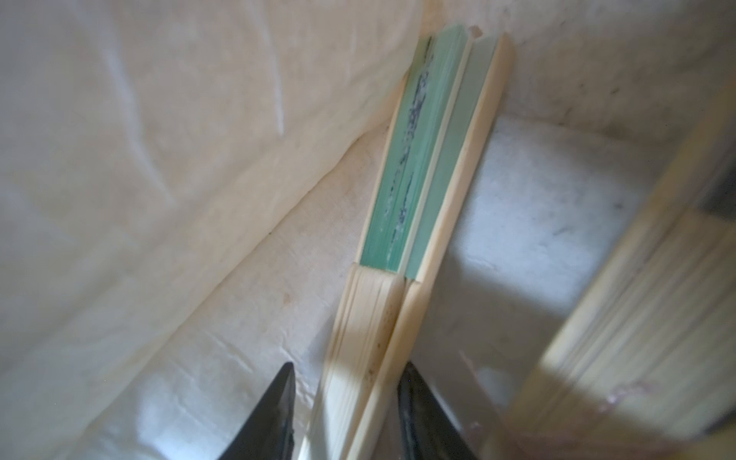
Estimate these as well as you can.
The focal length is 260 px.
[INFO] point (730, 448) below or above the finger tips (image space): below
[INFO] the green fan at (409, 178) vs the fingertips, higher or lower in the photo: higher
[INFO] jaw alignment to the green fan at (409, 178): 1.9 cm right, 6.2 cm up
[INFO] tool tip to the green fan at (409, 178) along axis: 2.7 cm
